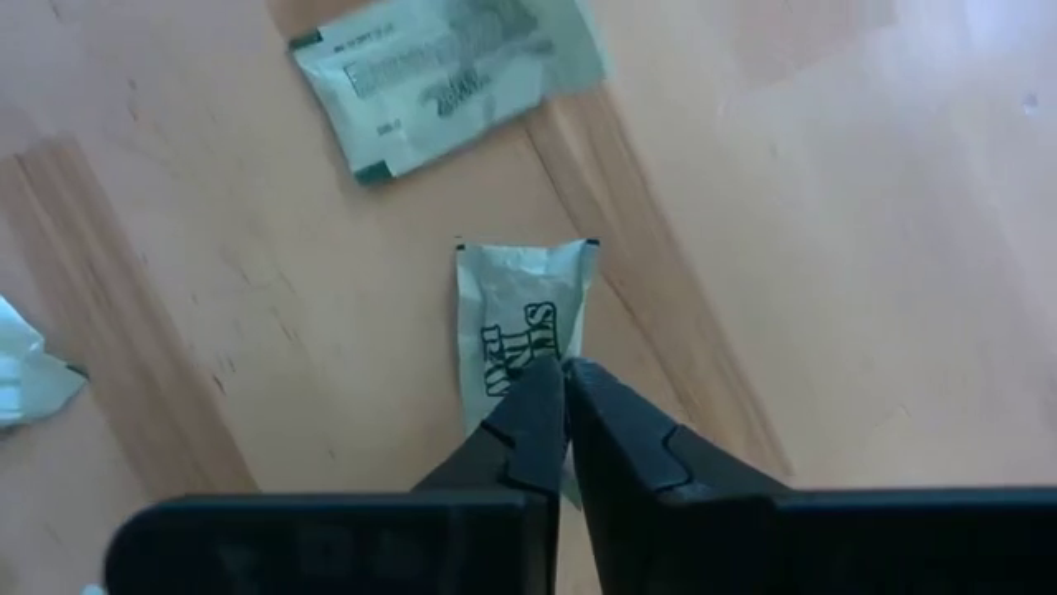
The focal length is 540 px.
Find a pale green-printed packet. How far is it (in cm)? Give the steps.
Pixel: (522, 323)
Edge pixels: (458, 338), (581, 335)
Apparent size = sqrt((581 - 458)^2 + (338 - 335)^2) = 123 px
Physical size: about 2.6 cm
Depth = focal length * physical size / apparent size = 540 * 2.6 / 123 = 11.4 cm
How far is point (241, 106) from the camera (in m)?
0.108
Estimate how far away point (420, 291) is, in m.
0.111
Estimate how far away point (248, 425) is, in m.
0.105
